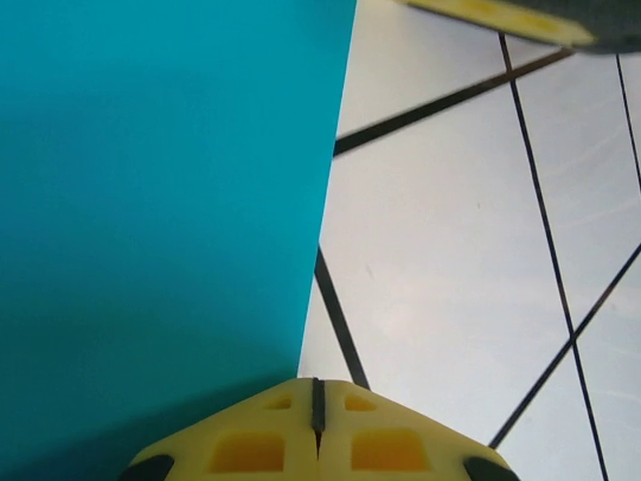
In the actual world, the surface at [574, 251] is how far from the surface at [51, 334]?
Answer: About 17.7 cm
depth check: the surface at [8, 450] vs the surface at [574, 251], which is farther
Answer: The surface at [574, 251]
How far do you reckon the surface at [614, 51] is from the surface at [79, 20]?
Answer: About 10.9 cm
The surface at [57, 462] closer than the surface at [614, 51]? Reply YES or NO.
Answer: YES
